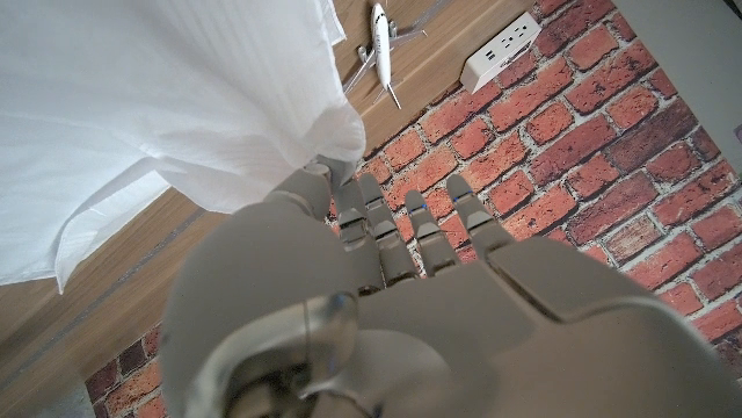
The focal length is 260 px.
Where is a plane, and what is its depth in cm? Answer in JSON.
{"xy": [372, 56], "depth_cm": 30.4}
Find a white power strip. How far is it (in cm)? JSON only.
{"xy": [508, 45], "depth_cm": 50.0}
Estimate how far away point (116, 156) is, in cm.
21.2
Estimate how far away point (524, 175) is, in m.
0.56
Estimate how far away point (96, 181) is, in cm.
22.5
